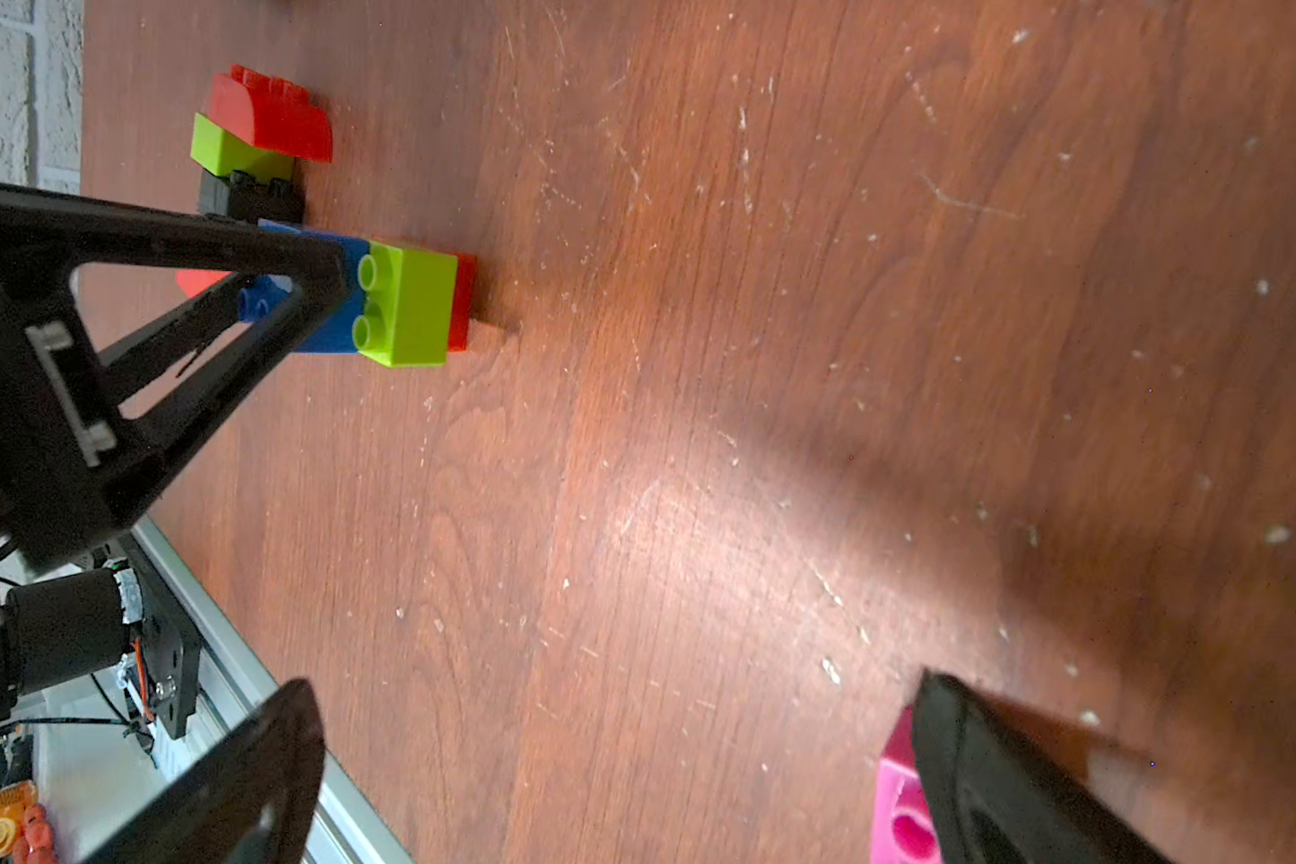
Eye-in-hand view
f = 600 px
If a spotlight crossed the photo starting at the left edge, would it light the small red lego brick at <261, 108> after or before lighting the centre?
before
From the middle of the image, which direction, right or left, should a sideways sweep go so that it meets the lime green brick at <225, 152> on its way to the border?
left
